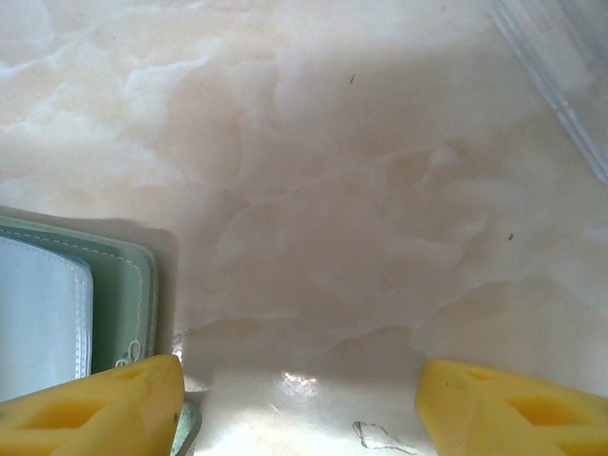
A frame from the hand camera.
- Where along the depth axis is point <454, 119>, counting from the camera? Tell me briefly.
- The camera is separated from point <454, 119> by 80 mm.
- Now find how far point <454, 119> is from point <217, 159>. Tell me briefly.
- Point <217, 159> and point <454, 119> sit about 55 mm from each other.
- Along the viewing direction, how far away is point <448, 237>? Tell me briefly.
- The range from the camera to point <448, 237> is 84 mm.
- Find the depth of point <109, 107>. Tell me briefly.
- The camera is separated from point <109, 107> by 93 mm.
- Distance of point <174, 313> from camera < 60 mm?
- No.
